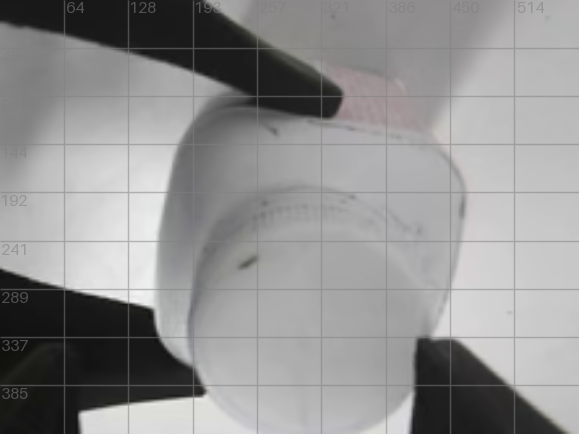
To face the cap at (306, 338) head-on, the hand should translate 0.4 in right and 0.4 in up.
